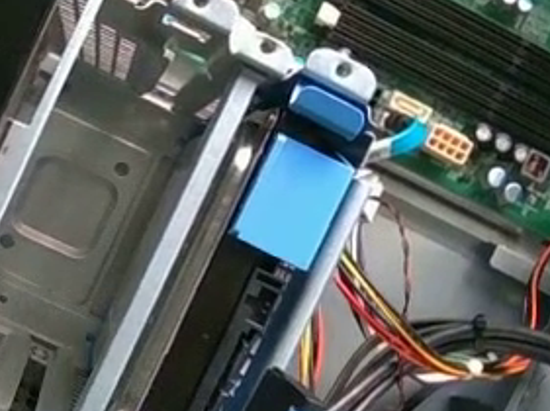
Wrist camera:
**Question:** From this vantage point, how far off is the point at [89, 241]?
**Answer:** Its depth is about 32.9 cm.

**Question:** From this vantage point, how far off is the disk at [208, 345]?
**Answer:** Its depth is about 18.7 cm.

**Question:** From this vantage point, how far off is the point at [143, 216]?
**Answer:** Its depth is about 33.1 cm.

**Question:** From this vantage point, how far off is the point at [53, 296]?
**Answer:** Its depth is about 32.5 cm.

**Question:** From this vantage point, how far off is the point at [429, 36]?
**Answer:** Its depth is about 34.1 cm.

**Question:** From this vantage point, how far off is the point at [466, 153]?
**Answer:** Its depth is about 33.9 cm.

